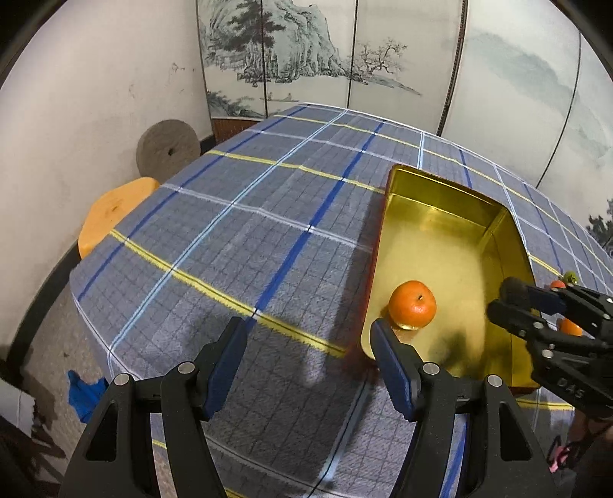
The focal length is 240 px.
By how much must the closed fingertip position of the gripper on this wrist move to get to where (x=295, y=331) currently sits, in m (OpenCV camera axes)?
(-0.009, 0.023, 0.049)

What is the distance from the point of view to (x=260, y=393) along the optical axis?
14.8cm

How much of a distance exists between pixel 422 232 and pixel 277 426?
245 millimetres

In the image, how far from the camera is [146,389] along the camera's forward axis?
0.061 metres

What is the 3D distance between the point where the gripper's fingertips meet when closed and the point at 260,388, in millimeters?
71

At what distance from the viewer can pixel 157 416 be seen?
12.6cm

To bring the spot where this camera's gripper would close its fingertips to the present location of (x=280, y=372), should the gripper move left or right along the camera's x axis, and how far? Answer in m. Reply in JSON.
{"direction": "left", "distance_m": 0.020}

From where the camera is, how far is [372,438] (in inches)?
4.98

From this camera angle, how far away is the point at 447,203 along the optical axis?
0.267m

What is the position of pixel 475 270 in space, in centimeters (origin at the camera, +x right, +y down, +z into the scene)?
(19.2, 1.3, 21.9)

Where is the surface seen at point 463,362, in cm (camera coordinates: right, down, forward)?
(13.7, 9.1, 15.8)

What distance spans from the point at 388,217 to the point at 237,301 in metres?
0.192

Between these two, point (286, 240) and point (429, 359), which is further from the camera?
point (286, 240)

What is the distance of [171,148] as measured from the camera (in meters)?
1.187

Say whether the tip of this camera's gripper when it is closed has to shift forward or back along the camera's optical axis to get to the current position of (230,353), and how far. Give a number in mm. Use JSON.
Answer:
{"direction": "back", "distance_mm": 42}

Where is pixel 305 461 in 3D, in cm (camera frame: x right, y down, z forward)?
(-0.1, 13.5, 11.4)

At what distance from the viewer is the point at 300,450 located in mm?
120

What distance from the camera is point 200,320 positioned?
181 millimetres

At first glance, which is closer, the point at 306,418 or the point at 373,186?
the point at 306,418

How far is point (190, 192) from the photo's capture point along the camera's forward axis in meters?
0.292

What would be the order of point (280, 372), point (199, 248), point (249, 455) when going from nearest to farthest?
point (249, 455), point (280, 372), point (199, 248)

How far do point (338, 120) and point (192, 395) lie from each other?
21.97 inches

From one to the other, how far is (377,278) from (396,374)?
140 mm

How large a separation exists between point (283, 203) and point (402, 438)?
0.266 meters

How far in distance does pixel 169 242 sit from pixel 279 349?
0.568ft

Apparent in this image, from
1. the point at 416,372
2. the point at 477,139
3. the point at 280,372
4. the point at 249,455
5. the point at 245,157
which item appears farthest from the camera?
the point at 477,139
